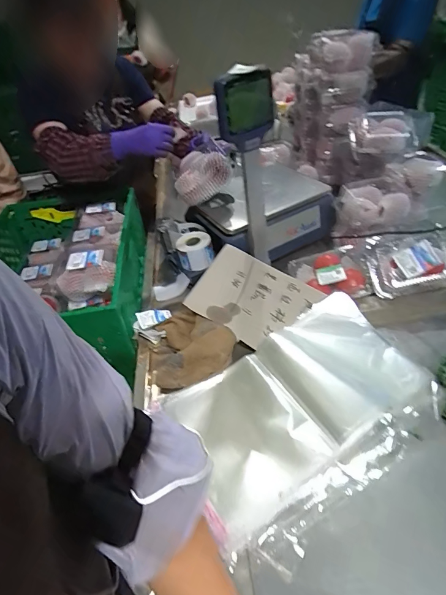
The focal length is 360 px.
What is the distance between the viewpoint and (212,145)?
89.9cm

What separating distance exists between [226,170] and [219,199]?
0.10 metres

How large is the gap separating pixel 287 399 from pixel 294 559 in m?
0.24

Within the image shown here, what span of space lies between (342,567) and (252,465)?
17.3 centimetres

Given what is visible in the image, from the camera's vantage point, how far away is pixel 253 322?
77.8cm

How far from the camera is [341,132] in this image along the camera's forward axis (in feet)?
3.69

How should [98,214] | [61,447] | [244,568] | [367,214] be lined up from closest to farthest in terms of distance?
1. [61,447]
2. [244,568]
3. [367,214]
4. [98,214]

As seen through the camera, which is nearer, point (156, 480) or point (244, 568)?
point (156, 480)

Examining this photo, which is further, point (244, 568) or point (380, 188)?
point (380, 188)

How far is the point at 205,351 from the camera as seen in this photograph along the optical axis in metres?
0.73

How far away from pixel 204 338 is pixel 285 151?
974 millimetres

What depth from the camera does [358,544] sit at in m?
0.50

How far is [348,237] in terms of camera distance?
2.992 feet

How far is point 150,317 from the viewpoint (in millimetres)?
801

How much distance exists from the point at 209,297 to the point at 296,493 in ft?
1.32

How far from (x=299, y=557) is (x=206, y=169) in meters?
0.80

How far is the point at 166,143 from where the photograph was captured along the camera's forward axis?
0.84 metres

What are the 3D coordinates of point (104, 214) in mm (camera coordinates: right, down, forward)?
(-340, -238, 1038)

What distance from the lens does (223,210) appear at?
3.194 feet

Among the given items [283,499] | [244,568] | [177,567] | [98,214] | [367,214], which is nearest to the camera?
[177,567]

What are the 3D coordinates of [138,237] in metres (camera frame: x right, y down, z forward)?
(-0.236, -0.167, 1.011)

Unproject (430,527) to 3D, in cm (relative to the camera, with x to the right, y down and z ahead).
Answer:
(29.1, 32.1, 50.6)

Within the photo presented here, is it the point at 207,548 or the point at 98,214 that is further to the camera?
the point at 98,214
